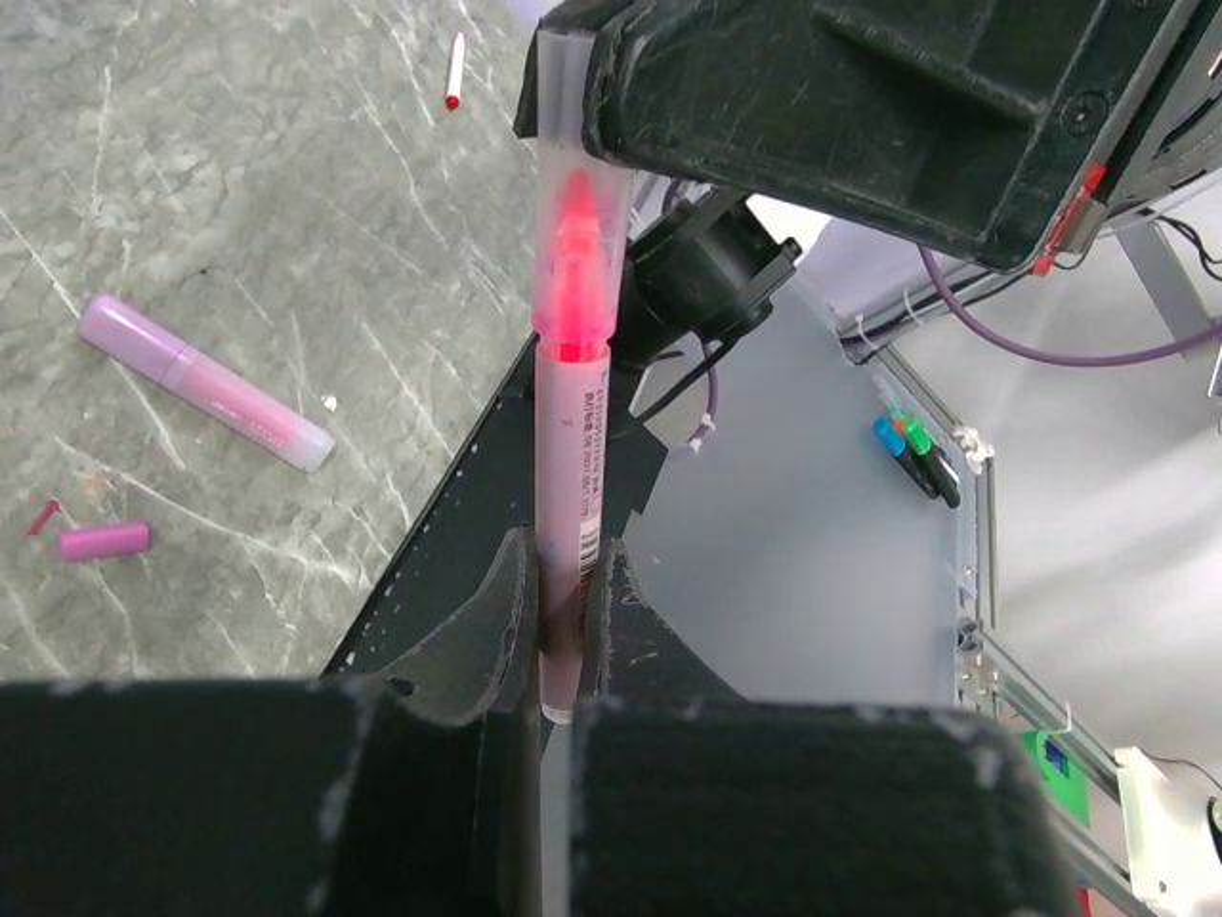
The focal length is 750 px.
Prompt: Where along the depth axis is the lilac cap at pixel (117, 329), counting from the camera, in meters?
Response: About 0.32 m

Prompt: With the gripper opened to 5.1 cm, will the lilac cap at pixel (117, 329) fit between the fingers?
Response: Yes

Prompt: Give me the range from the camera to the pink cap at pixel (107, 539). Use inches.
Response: About 12 in

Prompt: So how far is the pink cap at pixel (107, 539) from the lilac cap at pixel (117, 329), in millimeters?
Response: About 93 mm

